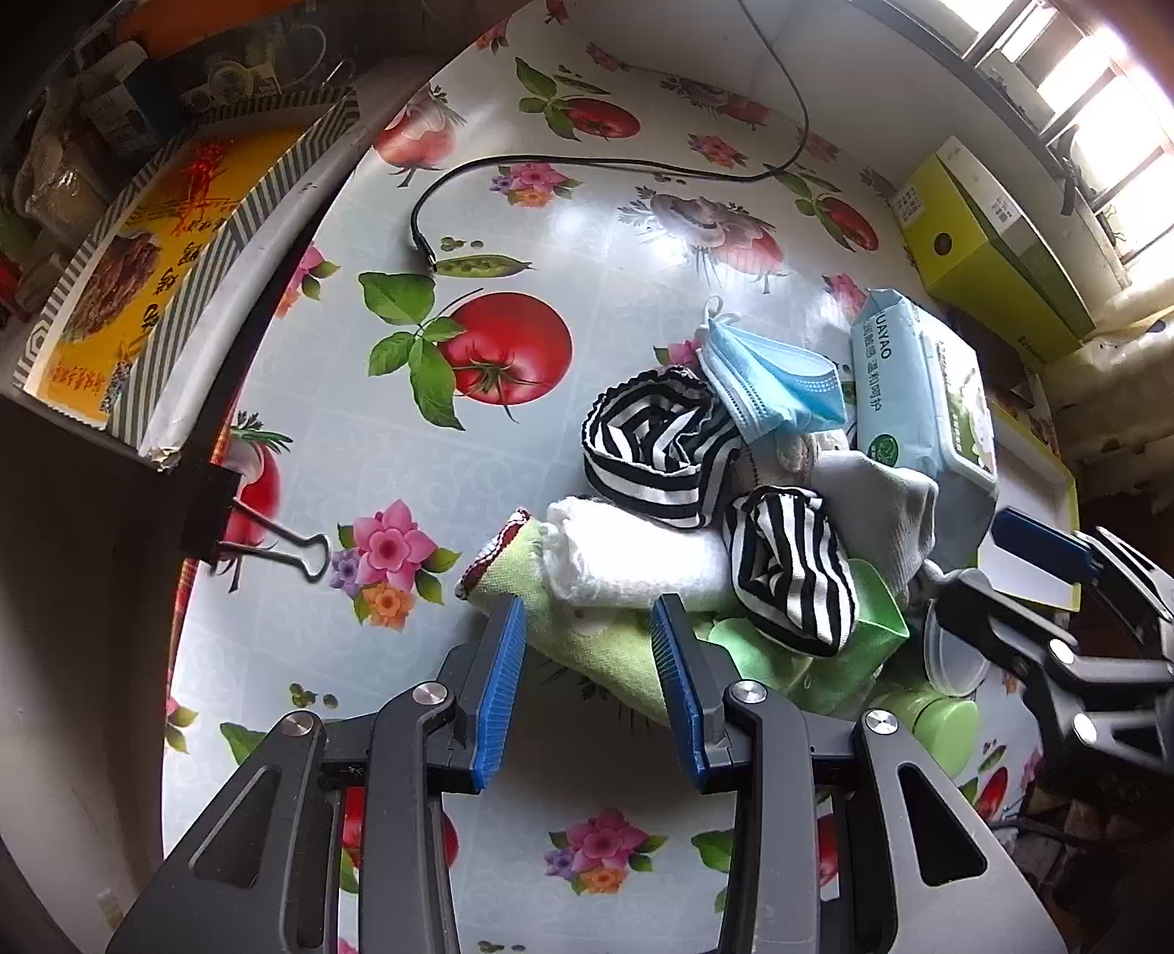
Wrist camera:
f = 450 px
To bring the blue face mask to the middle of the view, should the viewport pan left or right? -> right
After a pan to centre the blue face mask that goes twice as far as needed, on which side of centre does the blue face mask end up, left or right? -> left
